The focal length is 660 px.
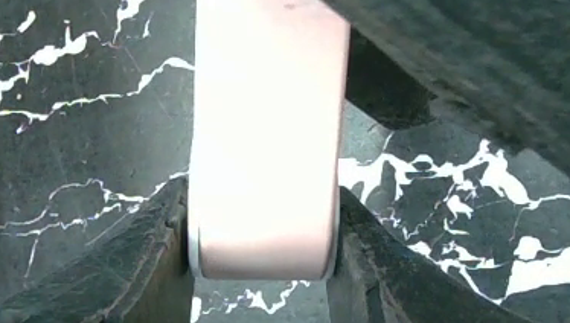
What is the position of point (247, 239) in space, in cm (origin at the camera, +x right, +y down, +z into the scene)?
(-0.6, 1.2, 10.7)

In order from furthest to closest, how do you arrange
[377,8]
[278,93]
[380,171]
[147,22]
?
[147,22] → [380,171] → [278,93] → [377,8]

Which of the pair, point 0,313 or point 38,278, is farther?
point 38,278

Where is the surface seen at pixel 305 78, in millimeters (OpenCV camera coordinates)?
(3, -13, 101)

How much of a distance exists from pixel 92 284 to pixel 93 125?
0.650ft

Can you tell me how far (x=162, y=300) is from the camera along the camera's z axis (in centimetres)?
10.2

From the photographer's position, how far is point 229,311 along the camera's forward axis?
254mm

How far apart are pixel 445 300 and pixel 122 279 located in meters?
0.042

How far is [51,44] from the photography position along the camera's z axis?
0.930ft

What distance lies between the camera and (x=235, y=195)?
0.344 ft

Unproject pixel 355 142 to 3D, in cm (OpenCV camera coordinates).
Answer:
(2.5, -0.7, 23.6)

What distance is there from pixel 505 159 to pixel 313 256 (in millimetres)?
130

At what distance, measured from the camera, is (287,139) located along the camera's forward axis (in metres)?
0.103

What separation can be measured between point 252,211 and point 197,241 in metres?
0.011

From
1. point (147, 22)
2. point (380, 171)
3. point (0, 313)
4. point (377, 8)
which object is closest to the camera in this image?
point (377, 8)

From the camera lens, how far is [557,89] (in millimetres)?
59

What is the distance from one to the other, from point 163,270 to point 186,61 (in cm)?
17.0

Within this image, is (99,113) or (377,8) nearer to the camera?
(377,8)

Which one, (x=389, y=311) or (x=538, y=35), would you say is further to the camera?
(x=389, y=311)

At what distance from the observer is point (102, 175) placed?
27.4 centimetres

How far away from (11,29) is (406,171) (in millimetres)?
187

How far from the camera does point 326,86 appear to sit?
0.102 m

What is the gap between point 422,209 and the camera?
22.9 cm
